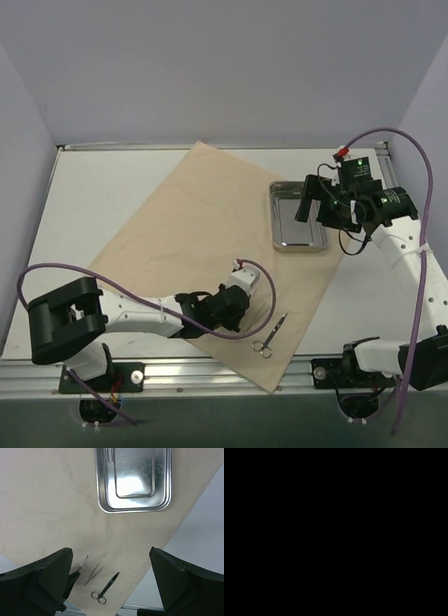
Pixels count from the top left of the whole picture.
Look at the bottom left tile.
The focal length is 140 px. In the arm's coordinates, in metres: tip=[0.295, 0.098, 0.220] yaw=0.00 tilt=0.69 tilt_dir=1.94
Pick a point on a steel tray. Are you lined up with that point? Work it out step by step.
Steel tray: at (133, 509)
Spot straight below the gripper: (134, 520)
Offset right in the image ~ -0.002 m
Offset up in the image ~ 0.027 m
Image right, in the arm's axes = (cos(yaw), sin(yaw)) = (cos(0.00), sin(0.00)) = (1.000, 0.000)
Image up, in the arm's axes = (-sin(yaw), cos(yaw)) = (0.000, 1.000)
Move = offset right * image right + offset up * image up = -0.002 * (1.000, 0.000) + 0.027 * (0.000, 1.000) = (-0.002, 0.027) m
Target = tip + move = (0.295, 0.098) + (-0.002, 0.027) = (0.293, 0.125) m
Length of the move = sqrt((-0.002)**2 + 0.027**2) = 0.027 m
Lined up (within 0.02 m)? 0.027 >= 0.02, so no
